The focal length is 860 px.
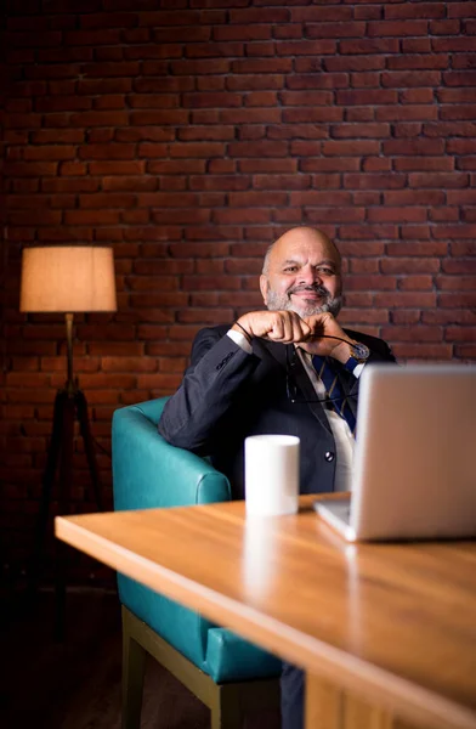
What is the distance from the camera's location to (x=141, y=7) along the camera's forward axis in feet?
12.1

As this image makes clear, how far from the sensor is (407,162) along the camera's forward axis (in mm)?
3648

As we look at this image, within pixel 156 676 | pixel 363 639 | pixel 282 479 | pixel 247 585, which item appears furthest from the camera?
pixel 156 676

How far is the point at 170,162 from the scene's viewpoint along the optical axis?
3.70m

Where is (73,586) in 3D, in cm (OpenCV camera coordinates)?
(-71, 96, 374)

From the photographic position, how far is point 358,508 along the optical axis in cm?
117

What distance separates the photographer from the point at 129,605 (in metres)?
2.14

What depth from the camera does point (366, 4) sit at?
11.9 feet

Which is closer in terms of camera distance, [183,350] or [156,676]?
[156,676]

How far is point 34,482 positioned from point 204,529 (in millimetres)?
2684

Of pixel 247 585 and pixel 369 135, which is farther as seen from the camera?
pixel 369 135

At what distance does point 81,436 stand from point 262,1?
78.9 inches

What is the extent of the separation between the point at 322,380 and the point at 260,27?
1.95 metres

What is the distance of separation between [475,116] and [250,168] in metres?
0.97

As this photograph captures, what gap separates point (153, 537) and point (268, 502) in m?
0.22

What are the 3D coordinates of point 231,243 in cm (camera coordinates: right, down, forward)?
(-3, -52, 370)

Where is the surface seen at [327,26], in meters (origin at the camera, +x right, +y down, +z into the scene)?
(0.38, -1.42, 3.63)

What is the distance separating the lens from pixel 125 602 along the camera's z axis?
2158 mm

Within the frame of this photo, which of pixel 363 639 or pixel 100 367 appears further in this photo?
pixel 100 367

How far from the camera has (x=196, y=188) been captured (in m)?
3.70

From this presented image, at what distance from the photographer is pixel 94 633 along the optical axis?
3.17 metres

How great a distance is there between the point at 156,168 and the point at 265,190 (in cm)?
48

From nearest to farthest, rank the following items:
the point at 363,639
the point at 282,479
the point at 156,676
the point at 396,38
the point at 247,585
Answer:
the point at 363,639 → the point at 247,585 → the point at 282,479 → the point at 156,676 → the point at 396,38
